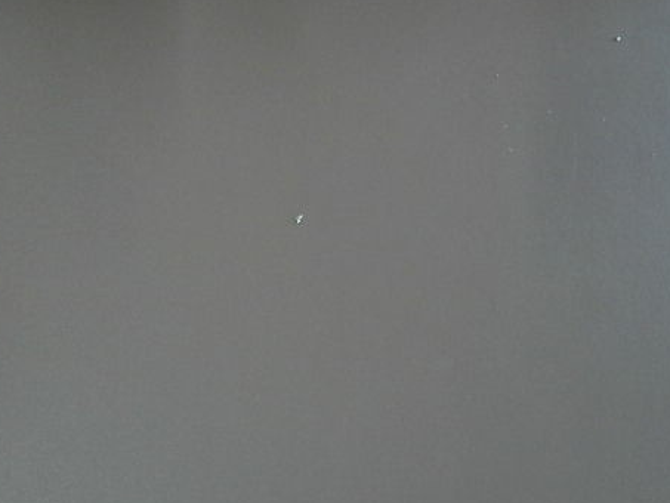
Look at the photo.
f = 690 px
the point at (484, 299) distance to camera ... 0.31m
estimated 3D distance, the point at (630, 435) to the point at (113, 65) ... 0.29m
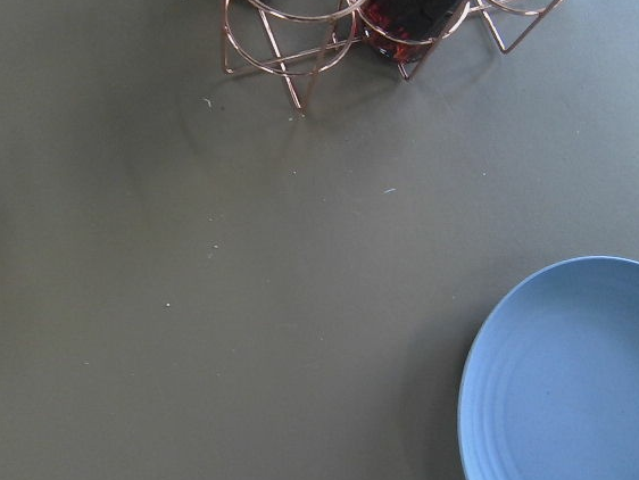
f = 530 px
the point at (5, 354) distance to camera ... 0.32m
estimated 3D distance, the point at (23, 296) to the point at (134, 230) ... 0.08m
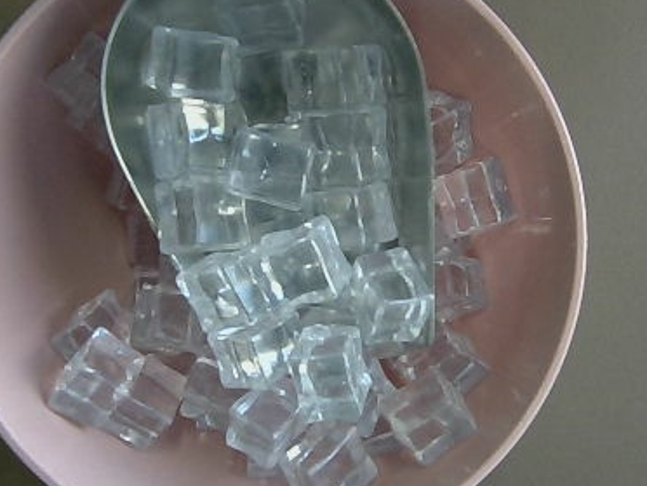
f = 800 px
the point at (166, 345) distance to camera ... 0.29m
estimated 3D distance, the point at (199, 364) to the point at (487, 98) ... 0.14m
